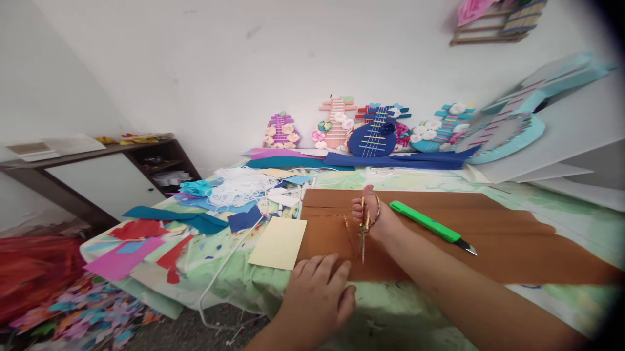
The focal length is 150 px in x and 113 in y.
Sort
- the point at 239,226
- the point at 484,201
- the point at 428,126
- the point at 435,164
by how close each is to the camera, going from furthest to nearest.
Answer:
the point at 428,126
the point at 435,164
the point at 484,201
the point at 239,226

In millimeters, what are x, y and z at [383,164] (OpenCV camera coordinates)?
(287, -68, 641)

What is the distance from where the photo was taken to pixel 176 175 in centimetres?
132.6

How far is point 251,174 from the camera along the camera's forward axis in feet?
1.74

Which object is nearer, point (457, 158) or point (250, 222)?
point (250, 222)

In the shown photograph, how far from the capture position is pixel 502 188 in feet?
1.52

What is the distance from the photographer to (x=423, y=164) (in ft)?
2.02

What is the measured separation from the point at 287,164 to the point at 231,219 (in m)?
0.38

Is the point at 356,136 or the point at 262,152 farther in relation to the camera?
the point at 262,152

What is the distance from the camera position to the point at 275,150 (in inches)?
30.79

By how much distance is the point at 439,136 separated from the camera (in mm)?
755

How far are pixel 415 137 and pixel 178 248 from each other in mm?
1021

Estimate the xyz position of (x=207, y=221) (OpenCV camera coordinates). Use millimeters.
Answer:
(-252, 141, 361)

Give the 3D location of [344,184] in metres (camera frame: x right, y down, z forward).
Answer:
(0.100, 0.034, 0.518)

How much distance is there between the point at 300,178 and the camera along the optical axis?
554 mm

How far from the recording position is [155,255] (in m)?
0.29

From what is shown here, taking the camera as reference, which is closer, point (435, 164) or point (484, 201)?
point (484, 201)

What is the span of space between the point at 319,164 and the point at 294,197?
26.8cm

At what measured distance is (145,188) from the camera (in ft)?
3.67

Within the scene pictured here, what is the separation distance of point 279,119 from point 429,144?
0.82m

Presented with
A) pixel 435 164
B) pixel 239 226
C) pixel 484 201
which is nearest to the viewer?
pixel 239 226

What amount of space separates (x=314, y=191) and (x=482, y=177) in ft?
1.79

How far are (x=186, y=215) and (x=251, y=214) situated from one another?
0.16 metres
